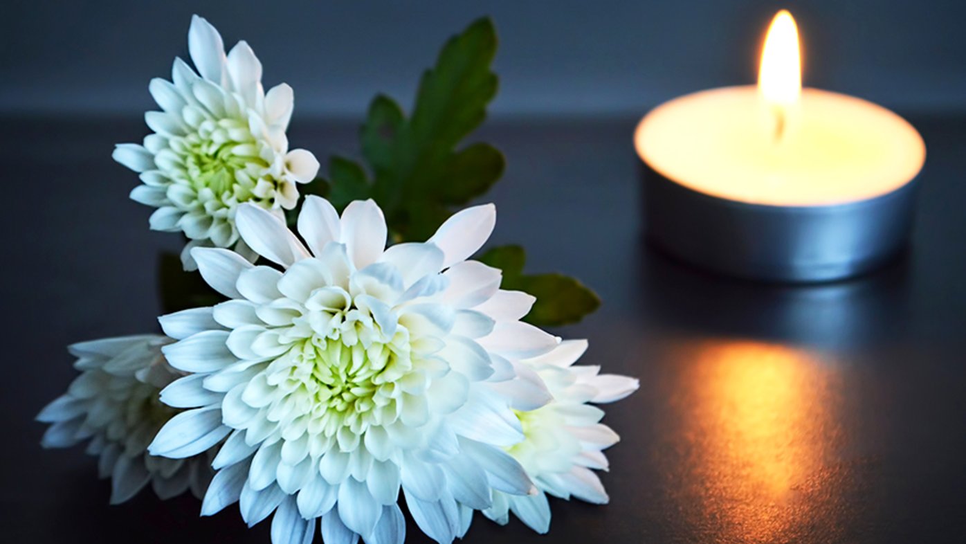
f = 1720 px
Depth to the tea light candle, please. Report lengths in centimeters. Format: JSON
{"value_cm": 24}

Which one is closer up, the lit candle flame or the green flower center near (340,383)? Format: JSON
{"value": "green flower center"}

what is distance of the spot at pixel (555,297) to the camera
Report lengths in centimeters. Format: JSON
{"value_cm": 21}

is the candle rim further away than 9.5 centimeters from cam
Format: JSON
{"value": true}

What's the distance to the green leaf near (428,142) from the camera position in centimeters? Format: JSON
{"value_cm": 22}

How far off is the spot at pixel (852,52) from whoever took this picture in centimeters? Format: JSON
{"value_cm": 30}

